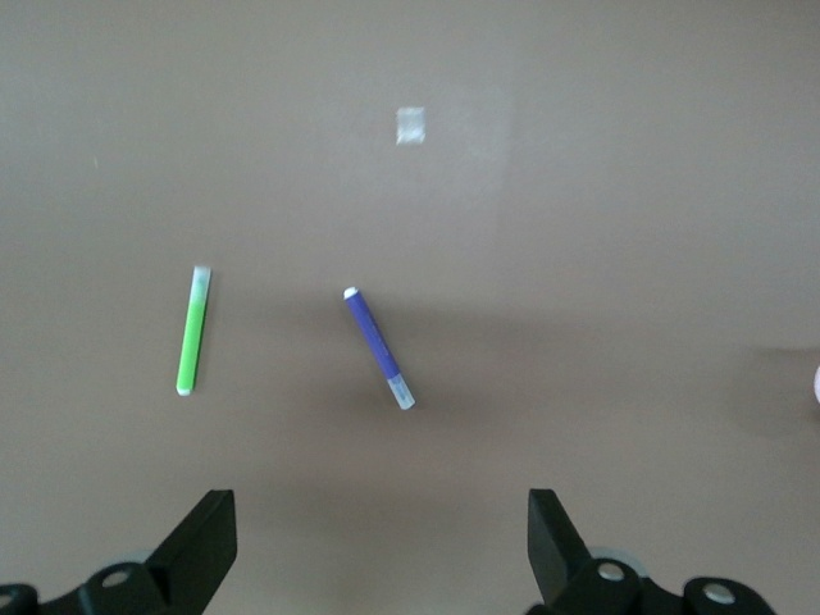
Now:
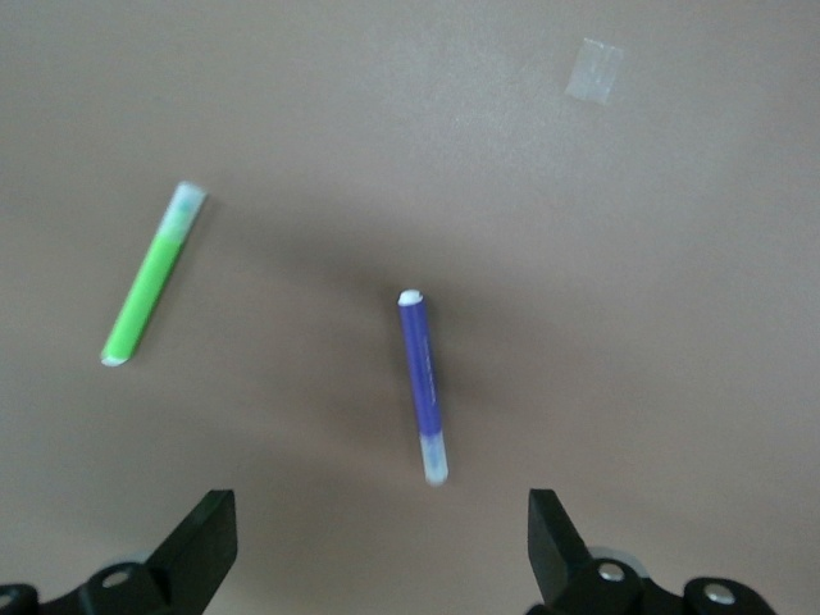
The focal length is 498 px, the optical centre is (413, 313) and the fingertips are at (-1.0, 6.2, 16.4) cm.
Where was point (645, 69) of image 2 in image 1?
[439, 115]
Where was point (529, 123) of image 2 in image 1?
[384, 167]
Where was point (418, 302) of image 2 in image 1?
[355, 293]
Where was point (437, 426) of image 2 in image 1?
[395, 370]
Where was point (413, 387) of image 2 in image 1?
[370, 349]
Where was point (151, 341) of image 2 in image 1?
[204, 373]
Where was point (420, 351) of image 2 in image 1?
[366, 324]
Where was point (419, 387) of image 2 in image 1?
[374, 347]
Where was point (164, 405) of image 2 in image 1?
[224, 413]
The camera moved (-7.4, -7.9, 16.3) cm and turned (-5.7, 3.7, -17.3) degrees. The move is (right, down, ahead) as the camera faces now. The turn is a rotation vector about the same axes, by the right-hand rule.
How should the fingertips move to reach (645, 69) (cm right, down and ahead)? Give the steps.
Match in image 1: (439, 115)
Lens distortion: small
Corrected for the turn = (439, 115) rotated by (5.7, -3.7, 17.3) degrees = (475, 70)
Disparity in x = 475 - 645 = -170 px
Pixels from centre = 475 - 413 = 62 px
Depth = (focal length * move right - pixels from centre * move ahead) / disparity = (498 * (-7.4) - 62 * 16.3) / (-170) = (-3685.2 - 1010.6) / (-170) = -4695.8 / (-170) = 27.6 cm
Right of the camera ≈ 13.0 cm
Down from the camera ≈ -13.6 cm
From the fingertips = (right, down, depth) - fingertips = (13.0, -13.6, 27.6) - (-1.0, 6.2, 16.4) = (14.0, -19.8, 11.2) cm
Is that point where the fingertips would close? no
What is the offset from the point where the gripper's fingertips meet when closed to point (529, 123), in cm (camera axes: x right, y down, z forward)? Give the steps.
Match in image 1: (384, 167)
Lens distortion: small
Corrected for the turn = (384, 167) rotated by (5.7, -3.7, 17.3) degrees = (405, 105)
Disparity in x = 405 - 529 = -124 px
Pixels from centre = 405 - 413 = -8 px
Depth = (focal length * move right - pixels from centre * move ahead) / disparity = (498 * (-7.4) - (-8) * 16.3) / (-124) = (-3685.2 - (-130.4)) / (-124) = -3554.8 / (-124) = 28.7 cm
Right of the camera = (x - centre x) * depth / focal length = (529 - 413) * 28.7 / 498 = 6.7 cm
Down from the camera = (y - centre y) * depth / focal length = (123 - 313) * 28.7 / 498 = -10.9 cm
From the fingertips = (right, down, depth) - fingertips = (6.7, -10.9, 28.7) - (-1.0, 6.2, 16.4) = (7.7, -17.1, 12.3) cm
Is that point where the fingertips would close? no
